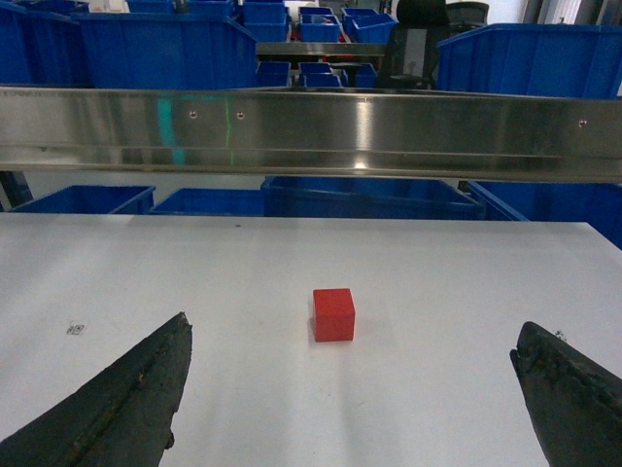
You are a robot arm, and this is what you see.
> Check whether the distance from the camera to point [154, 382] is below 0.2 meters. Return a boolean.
true
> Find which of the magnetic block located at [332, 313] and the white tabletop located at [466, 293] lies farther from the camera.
the white tabletop
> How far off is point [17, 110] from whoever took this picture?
0.465 meters
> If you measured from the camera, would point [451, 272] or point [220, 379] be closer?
point [220, 379]
